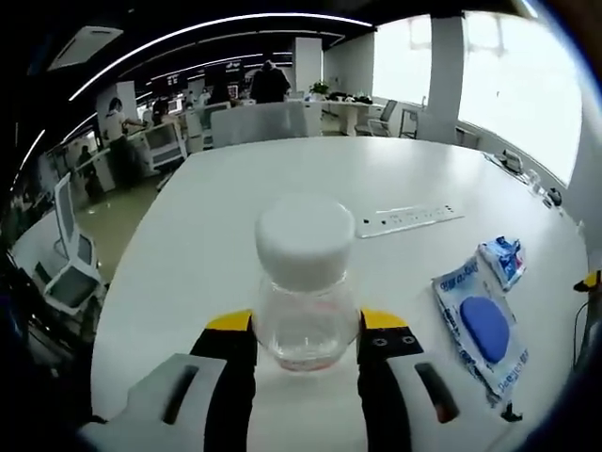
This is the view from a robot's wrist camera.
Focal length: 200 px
From where this photo was taken, how far away is the white power strip at 409,219? Use a full sentence.
Answer:
The scene depth at the white power strip at 409,219 is 33.8 centimetres.
Which one's nearer, the white round desk at 235,208 or the point at 182,251? Use a full sentence.
Answer:
Between the white round desk at 235,208 and the point at 182,251, the lens is nearest to the point at 182,251.
which of the point at 412,312 and the point at 287,109 does the camera see from farther away
Use a full sentence.
Answer:
Comparing the point at 412,312 with the point at 287,109, the object at greater depth is the point at 287,109.
Does the point at 473,228 or the point at 378,178 sit farther from the camera? Use a full sentence.
Answer:
For the point at 473,228 versus the point at 378,178, the deeper object is the point at 378,178.
Give me the depth of the point at 453,217. Use a full sentence.
Answer:
From the viewpoint of this photo, the point at 453,217 is 34.4 centimetres away.
What is the depth value of the point at 376,196? Use a full sentence.
Answer:
In camera coordinates, the point at 376,196 has a depth of 40.1 centimetres.
Not the pixel distance, the real one: how far is the white round desk at 235,208 from the white power strip at 409,219? Use a full sentence.
Answer:
The estimated distance from the white power strip at 409,219 to the white round desk at 235,208 is 33.3 centimetres.
